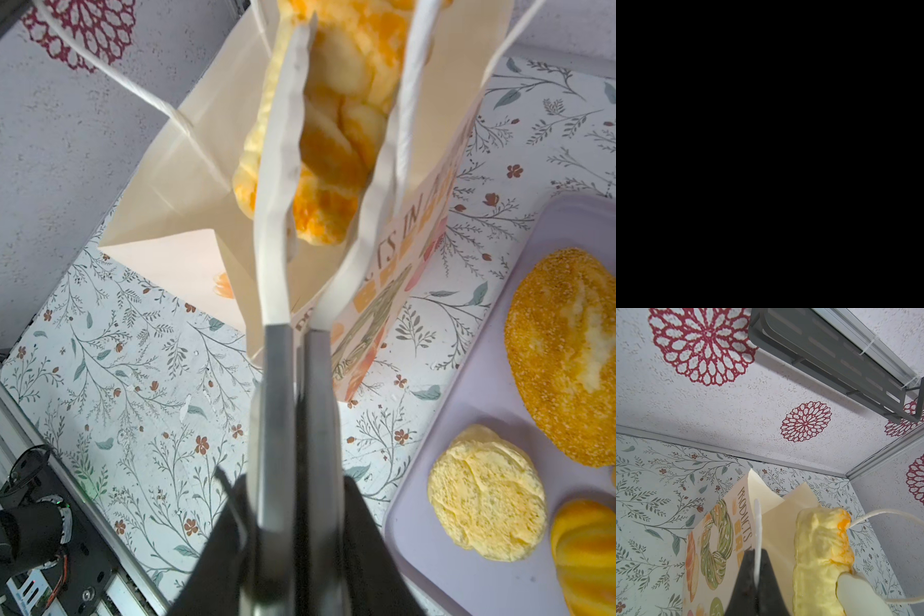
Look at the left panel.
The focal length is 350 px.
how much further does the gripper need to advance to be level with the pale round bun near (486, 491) I'd say 11.1 centimetres.
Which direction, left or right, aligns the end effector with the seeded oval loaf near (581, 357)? Going by the photo, right.
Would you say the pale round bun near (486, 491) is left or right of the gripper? Should be right.
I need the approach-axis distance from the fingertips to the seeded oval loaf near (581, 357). 15.5 centimetres or so.
